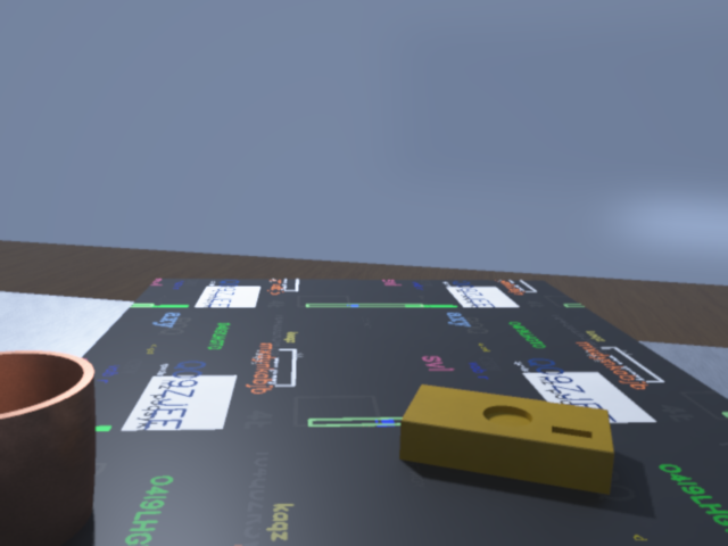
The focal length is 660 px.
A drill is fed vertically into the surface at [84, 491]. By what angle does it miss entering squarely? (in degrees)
About 84 deg.
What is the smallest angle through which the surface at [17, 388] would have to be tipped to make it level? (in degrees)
About 88 deg.
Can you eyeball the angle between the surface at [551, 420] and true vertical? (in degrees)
About 90 deg.
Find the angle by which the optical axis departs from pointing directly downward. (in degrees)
About 78 deg.
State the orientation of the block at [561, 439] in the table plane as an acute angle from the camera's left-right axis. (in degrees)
About 17 deg.
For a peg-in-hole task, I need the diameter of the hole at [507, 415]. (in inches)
About 0.9 inches.
